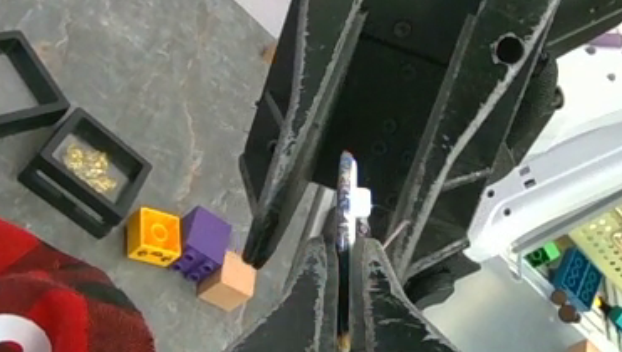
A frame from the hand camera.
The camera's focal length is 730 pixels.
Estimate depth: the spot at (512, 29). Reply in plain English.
Its depth is about 7.8 inches.

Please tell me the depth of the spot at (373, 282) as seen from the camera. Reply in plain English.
Close to 4.4 inches.

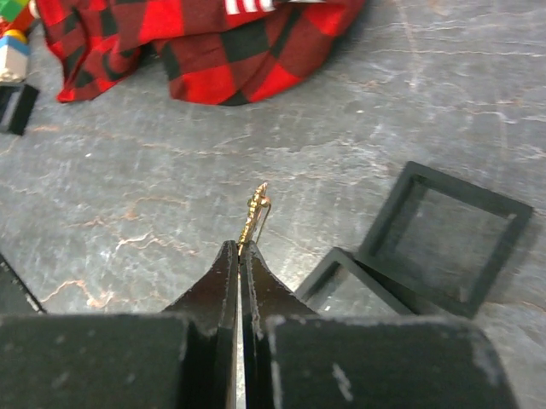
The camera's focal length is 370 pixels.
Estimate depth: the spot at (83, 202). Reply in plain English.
Its depth is about 15.0 inches.

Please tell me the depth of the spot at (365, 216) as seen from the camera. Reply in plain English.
Close to 10.0 inches.

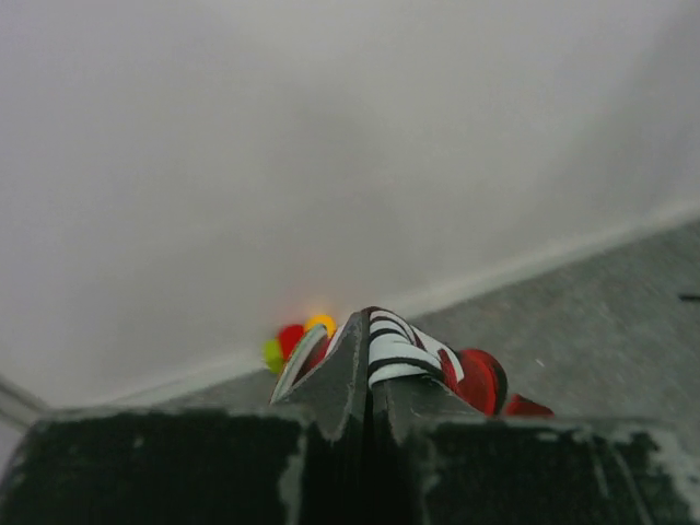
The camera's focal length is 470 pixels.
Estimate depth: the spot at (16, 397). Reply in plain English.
Its depth is about 22.5 inches.

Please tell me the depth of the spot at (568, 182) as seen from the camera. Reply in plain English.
Close to 23.2 inches.

